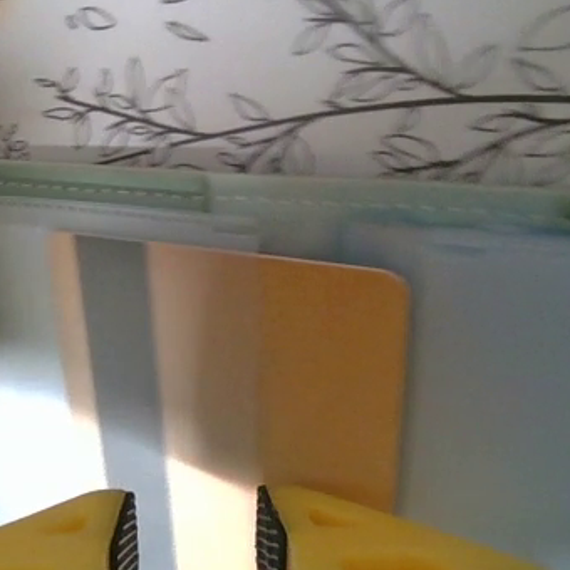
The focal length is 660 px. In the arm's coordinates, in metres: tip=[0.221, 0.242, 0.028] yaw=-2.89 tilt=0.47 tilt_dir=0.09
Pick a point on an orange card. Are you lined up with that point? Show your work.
Orange card: pixel (302, 369)
Going straight down, the gripper lands at: (226, 474)
Error right in the image ~ 0.011 m
Error up in the image ~ 0.021 m
Image right, in the arm's axes = (cos(yaw), sin(yaw)) = (cos(-2.89), sin(-2.89)) = (-0.969, -0.249)
Image up, in the arm's axes = (-sin(yaw), cos(yaw)) = (0.249, -0.969)
Move = error right * image right + error up * image up = 0.011 * (-0.969, -0.249) + 0.021 * (0.249, -0.969) = (-0.005, -0.023) m
New position = tip + move = (0.221, 0.242) + (-0.005, -0.023) = (0.216, 0.219) m
Length of the move = sqrt((-0.005)**2 + (-0.023)**2) = 0.024 m
Lined up (within 0.02 m)? 0.024 >= 0.02, so no
